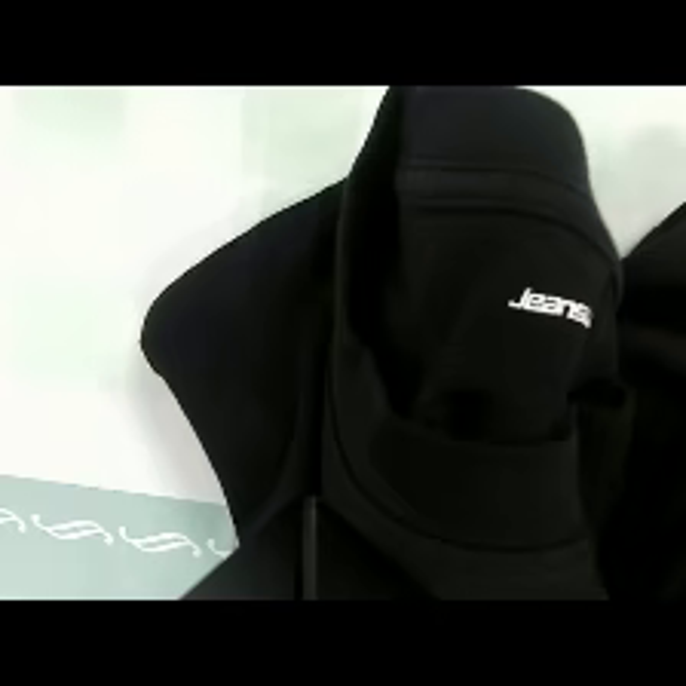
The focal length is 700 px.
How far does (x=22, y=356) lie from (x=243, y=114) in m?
0.130

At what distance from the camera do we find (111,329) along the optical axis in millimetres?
276

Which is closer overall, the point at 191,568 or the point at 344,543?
the point at 344,543

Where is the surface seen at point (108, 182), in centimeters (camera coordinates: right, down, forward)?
(-7.2, -7.5, 26.6)

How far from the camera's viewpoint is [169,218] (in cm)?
26.6

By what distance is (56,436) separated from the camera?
292mm

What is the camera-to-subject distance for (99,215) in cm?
26.9

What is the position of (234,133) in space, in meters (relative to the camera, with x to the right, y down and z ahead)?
(-0.023, -0.091, 0.257)

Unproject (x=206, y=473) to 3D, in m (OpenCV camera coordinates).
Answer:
(-0.038, 0.038, 0.289)

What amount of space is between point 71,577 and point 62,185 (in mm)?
166

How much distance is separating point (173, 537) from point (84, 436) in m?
0.056

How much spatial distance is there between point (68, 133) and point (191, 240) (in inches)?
2.37

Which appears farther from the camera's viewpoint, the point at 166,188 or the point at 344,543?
the point at 166,188

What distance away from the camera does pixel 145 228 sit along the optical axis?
0.268 metres

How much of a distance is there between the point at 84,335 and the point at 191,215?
0.064 meters

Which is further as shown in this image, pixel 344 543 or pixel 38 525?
pixel 38 525

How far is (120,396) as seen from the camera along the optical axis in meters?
0.281

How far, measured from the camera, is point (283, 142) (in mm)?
255

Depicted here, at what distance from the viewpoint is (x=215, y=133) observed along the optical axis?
25.8 centimetres

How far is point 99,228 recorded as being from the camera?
0.886ft

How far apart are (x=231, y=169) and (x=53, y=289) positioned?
0.084 m
